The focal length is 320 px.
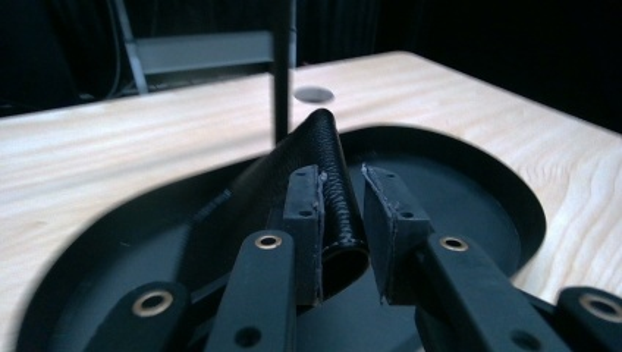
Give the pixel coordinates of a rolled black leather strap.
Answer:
(333, 182)

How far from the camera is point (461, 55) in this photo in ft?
3.887

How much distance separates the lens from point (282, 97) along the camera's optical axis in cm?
19.5

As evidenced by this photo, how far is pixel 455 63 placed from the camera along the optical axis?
121.9cm

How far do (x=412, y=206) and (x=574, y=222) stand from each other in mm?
236

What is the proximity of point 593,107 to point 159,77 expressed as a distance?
1881 mm

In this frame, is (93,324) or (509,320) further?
(93,324)

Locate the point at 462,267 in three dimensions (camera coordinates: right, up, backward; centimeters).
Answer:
(2.9, -1.8, -6.2)

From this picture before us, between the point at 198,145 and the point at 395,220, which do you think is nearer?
the point at 395,220

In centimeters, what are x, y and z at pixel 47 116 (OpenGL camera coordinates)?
(-26.3, 6.0, -31.5)

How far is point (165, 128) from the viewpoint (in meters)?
0.312

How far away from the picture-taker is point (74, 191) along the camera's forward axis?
23.4cm

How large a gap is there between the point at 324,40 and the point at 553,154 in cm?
203.9

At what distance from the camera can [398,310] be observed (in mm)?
173

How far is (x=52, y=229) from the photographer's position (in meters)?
0.205

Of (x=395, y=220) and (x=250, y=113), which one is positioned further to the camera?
(x=250, y=113)

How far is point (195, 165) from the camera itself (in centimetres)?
27.0

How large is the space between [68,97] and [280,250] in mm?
1519
